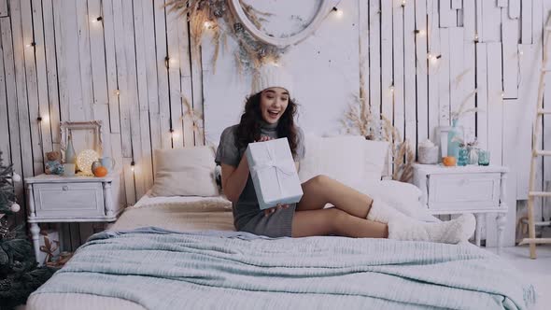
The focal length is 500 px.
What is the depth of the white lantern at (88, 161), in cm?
322.3
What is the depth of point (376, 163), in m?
3.22
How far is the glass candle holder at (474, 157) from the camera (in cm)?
323.4
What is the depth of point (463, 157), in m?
3.24
